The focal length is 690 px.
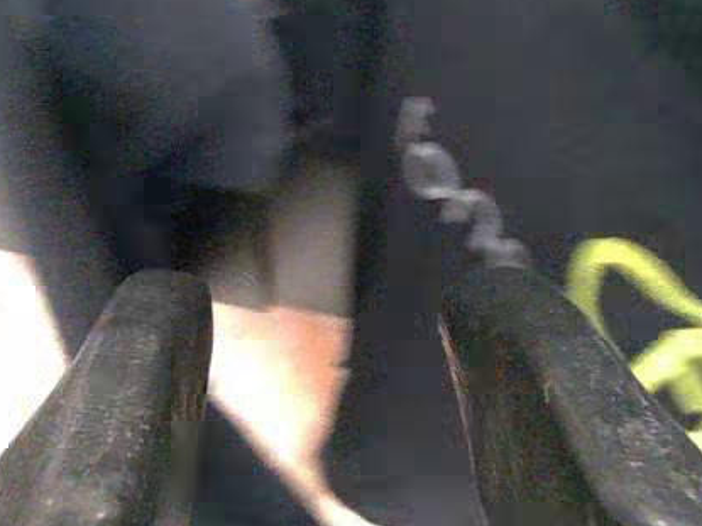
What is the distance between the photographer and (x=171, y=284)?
82mm

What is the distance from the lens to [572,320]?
0.079 meters

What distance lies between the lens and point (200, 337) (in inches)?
3.12

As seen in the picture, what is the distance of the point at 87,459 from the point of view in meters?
0.056

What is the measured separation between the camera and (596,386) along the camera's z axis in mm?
67

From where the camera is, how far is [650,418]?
0.066 meters

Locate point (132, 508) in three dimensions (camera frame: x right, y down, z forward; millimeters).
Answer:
(-18, 20, 54)

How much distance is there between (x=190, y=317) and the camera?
7.7cm

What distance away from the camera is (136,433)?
5.8cm

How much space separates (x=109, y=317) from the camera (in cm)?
7.5

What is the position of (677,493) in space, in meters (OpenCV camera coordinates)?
(0.026, 0.019, 0.059)
